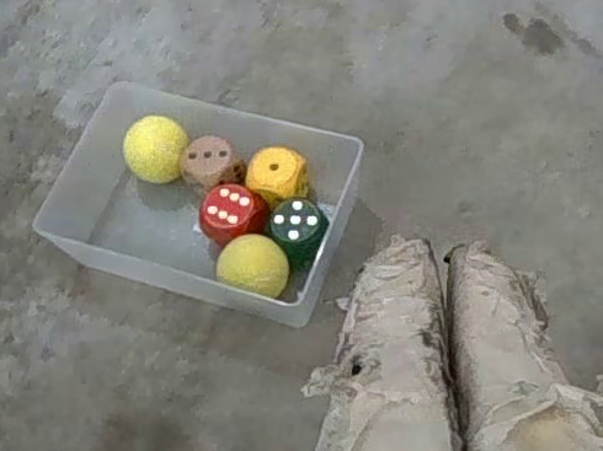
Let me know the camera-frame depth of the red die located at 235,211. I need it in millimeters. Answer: 735
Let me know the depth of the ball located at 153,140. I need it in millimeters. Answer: 763
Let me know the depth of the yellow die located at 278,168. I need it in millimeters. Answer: 746
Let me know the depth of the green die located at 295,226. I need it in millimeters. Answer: 723
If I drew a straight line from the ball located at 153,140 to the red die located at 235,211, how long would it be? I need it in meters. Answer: 0.115
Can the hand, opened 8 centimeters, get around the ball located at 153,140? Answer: yes
